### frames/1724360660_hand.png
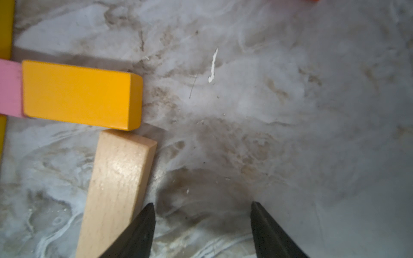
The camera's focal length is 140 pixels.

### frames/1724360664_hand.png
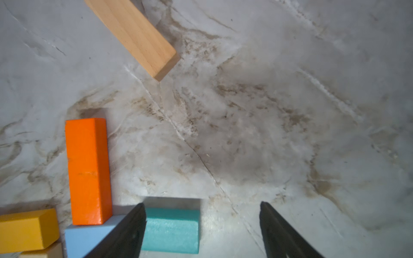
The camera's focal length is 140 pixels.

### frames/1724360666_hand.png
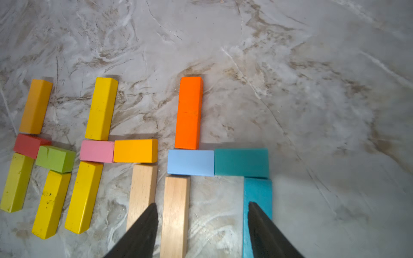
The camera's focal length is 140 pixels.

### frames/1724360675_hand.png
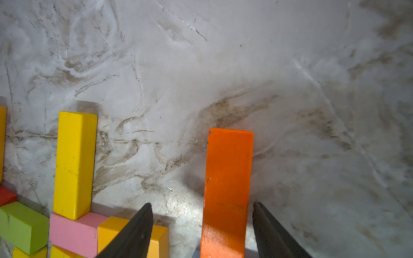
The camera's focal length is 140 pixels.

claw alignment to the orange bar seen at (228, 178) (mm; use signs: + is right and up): (15, 20)
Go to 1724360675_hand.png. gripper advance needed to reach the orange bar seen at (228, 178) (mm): 7
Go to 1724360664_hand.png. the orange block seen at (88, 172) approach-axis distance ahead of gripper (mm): 34
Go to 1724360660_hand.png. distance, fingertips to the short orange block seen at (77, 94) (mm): 98
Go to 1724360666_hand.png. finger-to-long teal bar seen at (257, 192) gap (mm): 86
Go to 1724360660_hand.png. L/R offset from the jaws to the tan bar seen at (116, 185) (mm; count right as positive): -51
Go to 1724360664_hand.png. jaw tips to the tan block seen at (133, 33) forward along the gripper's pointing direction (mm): 80
